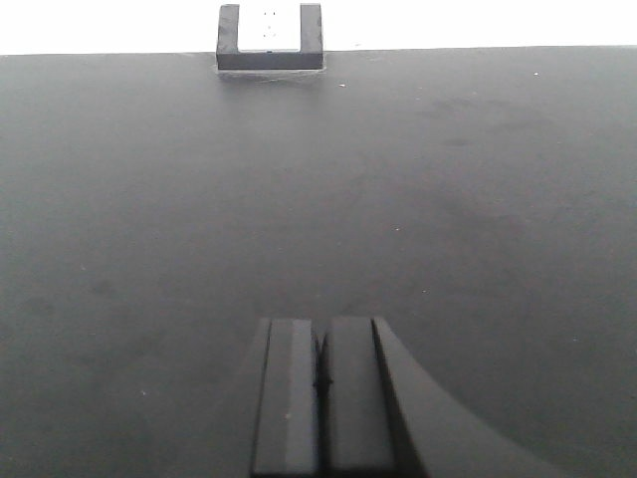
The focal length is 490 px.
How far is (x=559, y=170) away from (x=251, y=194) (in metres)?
0.28

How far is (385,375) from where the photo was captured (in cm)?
9.2

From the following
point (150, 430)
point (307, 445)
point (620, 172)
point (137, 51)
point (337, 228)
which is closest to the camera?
point (307, 445)

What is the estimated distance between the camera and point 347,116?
56.1cm

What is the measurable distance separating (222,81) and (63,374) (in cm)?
46.9

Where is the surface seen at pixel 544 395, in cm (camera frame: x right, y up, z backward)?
(11.8, -9.0, -25.9)

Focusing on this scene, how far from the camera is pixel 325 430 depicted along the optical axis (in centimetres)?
8.3

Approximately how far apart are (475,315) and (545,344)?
4.1 cm

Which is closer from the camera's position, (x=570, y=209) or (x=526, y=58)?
(x=570, y=209)

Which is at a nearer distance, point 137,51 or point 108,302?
point 108,302

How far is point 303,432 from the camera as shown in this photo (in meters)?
0.08

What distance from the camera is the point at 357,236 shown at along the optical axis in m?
0.37

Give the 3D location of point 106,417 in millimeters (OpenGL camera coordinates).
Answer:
(-107, -98, -250)

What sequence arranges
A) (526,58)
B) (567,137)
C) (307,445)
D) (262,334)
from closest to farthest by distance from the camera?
(307,445), (262,334), (567,137), (526,58)

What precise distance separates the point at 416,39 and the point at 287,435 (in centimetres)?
76.5

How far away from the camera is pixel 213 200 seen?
41.9cm

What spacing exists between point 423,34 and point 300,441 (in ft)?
2.52

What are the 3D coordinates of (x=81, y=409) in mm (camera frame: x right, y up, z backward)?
(-121, -95, -254)

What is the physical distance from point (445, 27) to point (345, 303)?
1.908 feet

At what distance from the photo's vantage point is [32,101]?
1.978 feet

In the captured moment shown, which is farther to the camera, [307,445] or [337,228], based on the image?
[337,228]

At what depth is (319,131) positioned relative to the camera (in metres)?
0.53

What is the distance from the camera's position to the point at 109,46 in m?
0.75
